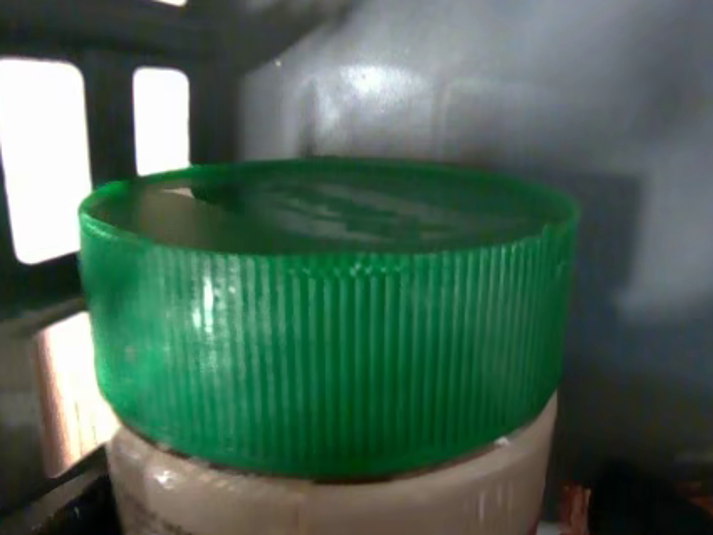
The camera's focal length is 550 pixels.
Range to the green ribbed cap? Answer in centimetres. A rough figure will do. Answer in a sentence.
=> The distance from the camera to the green ribbed cap comes out to 5 cm.
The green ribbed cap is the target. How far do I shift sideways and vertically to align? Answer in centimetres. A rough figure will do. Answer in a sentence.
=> The alignment correction needed for the green ribbed cap in the gripper's frame is 0 cm left and 5 cm up.
